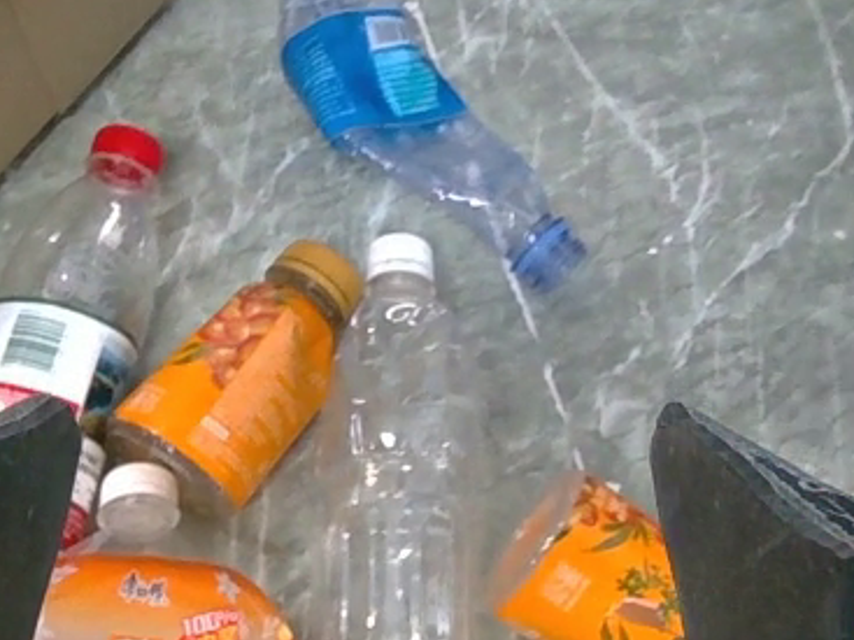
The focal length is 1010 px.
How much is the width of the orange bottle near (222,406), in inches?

2.3

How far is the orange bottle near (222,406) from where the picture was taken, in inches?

14.9

